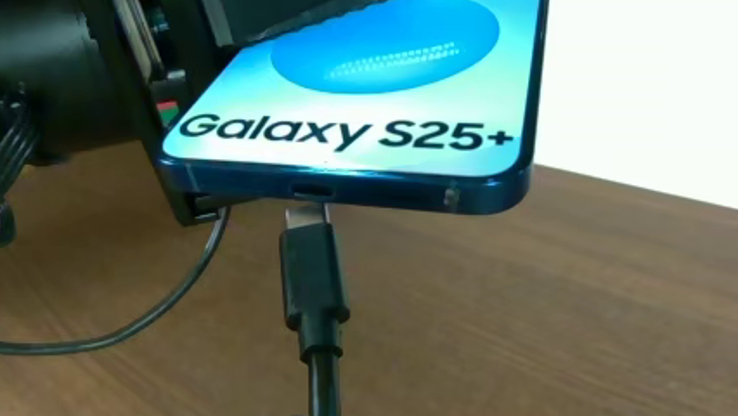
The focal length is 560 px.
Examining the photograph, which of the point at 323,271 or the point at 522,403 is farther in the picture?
the point at 522,403

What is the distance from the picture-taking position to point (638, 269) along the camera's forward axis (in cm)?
47.5

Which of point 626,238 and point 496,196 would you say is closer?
point 496,196

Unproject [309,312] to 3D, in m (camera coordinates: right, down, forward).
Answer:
(-0.011, 0.018, 0.098)

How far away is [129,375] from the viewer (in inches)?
17.15

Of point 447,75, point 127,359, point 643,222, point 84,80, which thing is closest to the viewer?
point 447,75

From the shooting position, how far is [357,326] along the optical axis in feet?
1.497

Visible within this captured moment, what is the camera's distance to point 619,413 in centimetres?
37.2

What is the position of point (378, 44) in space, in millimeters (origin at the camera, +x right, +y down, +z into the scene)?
(2, -39, 137)

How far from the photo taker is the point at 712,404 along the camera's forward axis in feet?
1.215

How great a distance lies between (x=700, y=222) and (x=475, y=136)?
48.8 centimetres

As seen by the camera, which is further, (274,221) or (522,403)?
(274,221)

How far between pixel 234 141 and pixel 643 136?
0.502 m

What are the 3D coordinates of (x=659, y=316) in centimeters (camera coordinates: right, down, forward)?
(21.7, 8.2, 43.3)

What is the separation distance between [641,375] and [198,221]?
1.127 feet

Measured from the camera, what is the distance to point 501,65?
0.123 m

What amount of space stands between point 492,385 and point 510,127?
12.96 inches

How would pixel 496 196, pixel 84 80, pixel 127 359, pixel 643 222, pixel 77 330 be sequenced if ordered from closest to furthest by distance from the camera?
pixel 496 196
pixel 84 80
pixel 127 359
pixel 77 330
pixel 643 222

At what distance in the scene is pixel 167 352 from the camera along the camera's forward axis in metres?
0.451

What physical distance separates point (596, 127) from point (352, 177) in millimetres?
503

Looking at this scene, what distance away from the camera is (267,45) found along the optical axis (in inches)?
5.64

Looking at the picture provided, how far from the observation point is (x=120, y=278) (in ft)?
1.749

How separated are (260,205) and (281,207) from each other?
2.6 centimetres
